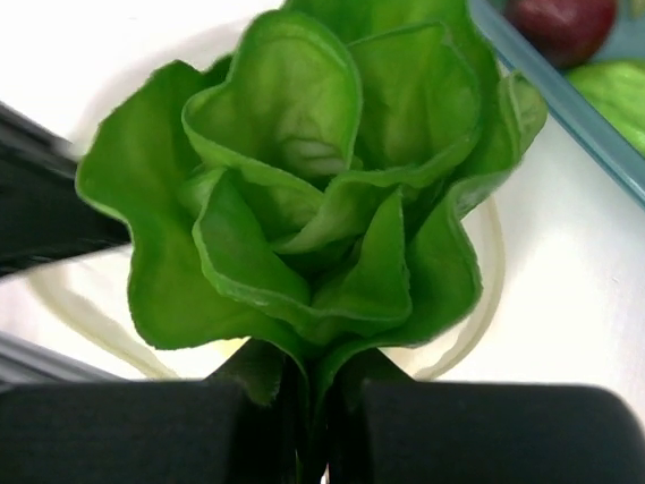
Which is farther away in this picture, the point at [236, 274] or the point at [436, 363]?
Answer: point at [436, 363]
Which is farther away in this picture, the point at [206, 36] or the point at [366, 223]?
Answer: point at [206, 36]
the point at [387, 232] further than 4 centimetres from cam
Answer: yes
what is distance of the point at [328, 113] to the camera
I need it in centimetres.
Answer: 9.8
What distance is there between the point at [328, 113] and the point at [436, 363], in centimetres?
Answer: 25.2
